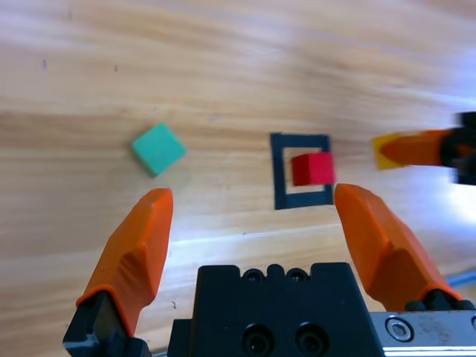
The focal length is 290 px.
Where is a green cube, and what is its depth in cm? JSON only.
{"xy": [158, 148], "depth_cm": 29.1}
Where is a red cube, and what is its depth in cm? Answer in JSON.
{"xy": [313, 169], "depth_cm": 36.4}
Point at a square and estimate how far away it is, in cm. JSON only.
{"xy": [285, 200], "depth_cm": 38.9}
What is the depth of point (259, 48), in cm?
39.5
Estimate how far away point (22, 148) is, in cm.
28.1
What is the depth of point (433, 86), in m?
0.533
